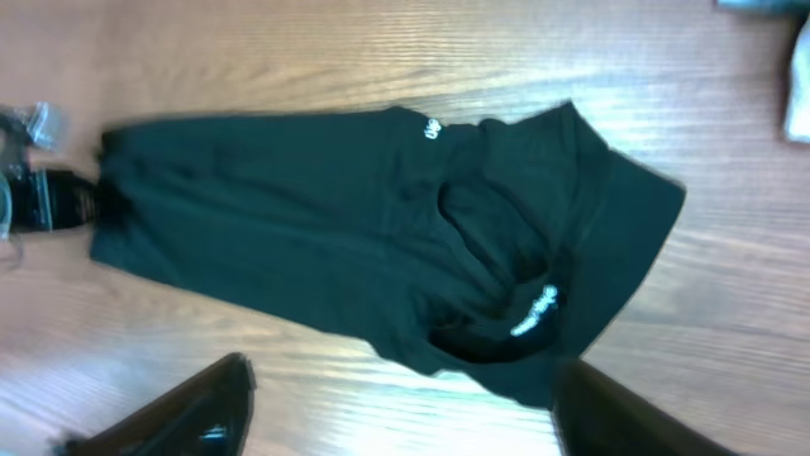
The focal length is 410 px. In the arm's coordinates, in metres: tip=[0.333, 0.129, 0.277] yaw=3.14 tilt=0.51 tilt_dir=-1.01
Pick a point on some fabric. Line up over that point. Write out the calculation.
Fabric: at (453, 242)
Going straight down, the gripper lands at: (493, 266)
Error right in the image ≈ -0.036 m
Error up in the image ≈ 0.021 m
Image right, in the arm's axes = (cos(yaw), sin(yaw)) = (cos(3.14), sin(3.14)) = (-1.000, 0.002)
Image up, in the arm's axes = (-sin(yaw), cos(yaw)) = (-0.002, -1.000)
Move = error right × image right + error up × image up = -0.036 × (-1.000, 0.002) + 0.021 × (-0.002, -1.000) = (0.036, -0.021) m
Target = tip + move = (0.333, 0.129) + (0.036, -0.021) = (0.369, 0.108) m
Distance to move = √(0.036² + (-0.021)²) = 0.042 m
Lined up before moving (within 0.02 m)? 0.042 ≥ 0.02, so no
